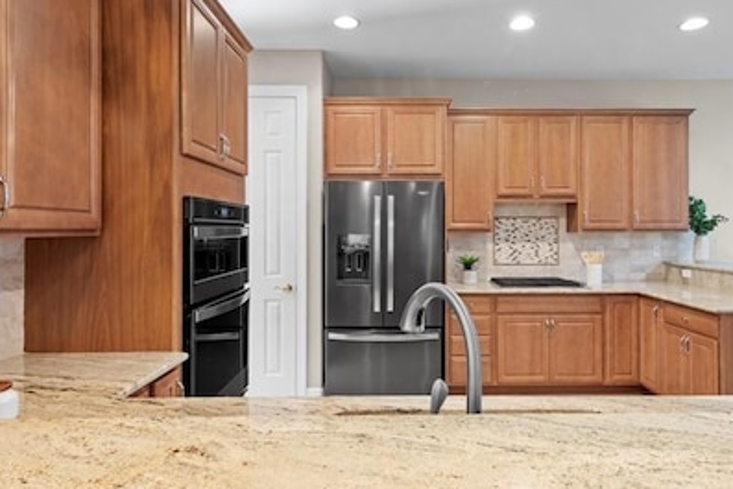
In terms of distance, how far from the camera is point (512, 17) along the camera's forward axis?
320 centimetres

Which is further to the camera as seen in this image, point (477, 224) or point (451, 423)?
point (477, 224)

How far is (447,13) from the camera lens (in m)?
3.14

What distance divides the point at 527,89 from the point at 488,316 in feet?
7.01

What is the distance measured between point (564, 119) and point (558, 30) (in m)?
0.92

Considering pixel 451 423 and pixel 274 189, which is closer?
pixel 451 423

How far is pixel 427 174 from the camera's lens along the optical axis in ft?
13.2

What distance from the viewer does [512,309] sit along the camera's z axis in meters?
3.92

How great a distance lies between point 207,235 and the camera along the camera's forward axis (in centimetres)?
215

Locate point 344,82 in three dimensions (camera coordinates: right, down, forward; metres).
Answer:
(-0.19, -1.44, 4.66)

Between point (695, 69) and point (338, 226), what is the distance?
327 cm

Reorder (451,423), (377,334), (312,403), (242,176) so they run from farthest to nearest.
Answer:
(377,334) → (242,176) → (312,403) → (451,423)

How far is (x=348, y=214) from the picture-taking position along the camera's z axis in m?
3.83

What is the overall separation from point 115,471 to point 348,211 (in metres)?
3.32

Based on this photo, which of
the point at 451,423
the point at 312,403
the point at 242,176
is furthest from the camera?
the point at 242,176

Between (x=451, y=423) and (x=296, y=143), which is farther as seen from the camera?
(x=296, y=143)

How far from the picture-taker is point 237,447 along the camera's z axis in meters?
0.58

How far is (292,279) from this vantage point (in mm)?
3941

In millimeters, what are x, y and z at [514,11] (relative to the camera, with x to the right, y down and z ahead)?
(895, -1411, 3116)

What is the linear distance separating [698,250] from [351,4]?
349cm

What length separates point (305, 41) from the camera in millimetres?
3682

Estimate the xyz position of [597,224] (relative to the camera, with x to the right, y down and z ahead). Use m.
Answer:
(1.87, -0.17, 4.20)

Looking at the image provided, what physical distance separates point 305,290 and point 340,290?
0.95 feet
